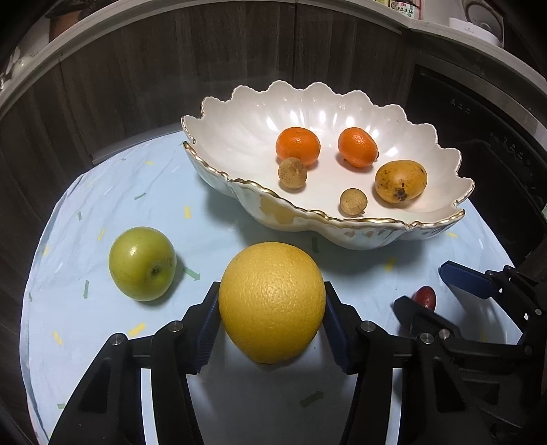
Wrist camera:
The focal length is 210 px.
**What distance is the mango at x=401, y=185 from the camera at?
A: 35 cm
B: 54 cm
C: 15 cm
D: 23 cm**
C

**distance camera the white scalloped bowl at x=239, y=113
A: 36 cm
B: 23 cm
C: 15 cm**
B

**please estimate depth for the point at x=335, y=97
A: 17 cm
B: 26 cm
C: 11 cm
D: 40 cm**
B

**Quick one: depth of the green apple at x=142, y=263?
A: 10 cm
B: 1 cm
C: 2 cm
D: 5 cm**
A

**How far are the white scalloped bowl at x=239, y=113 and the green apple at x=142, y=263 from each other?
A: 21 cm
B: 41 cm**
A

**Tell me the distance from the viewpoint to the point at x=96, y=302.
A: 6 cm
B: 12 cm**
B

